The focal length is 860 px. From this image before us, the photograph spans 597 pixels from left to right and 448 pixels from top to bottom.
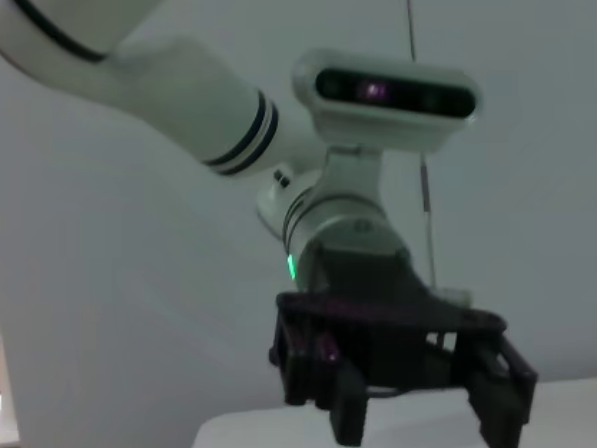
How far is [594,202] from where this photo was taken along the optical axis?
72.5 centimetres

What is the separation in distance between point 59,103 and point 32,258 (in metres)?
0.13

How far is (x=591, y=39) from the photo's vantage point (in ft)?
2.29

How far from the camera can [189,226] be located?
0.74 meters

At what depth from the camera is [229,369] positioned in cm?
76.4

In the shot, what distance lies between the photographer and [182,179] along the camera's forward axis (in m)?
0.73

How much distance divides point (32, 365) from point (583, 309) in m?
0.48

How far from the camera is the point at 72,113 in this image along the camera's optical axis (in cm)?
71.6

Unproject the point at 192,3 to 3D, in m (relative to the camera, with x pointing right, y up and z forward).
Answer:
(-0.084, 0.175, 0.686)

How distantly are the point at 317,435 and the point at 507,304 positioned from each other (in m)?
0.20

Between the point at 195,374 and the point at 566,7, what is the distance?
1.440 feet

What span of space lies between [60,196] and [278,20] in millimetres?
233

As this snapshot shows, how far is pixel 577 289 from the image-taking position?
741 mm

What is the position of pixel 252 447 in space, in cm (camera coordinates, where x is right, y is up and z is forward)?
(-3.6, -17.5, 69.4)

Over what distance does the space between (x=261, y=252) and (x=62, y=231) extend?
6.56 inches

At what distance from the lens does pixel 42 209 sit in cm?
73.5

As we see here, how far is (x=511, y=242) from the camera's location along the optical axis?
0.73 meters

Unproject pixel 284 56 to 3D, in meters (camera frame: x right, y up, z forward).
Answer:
(-0.012, 0.136, 0.697)
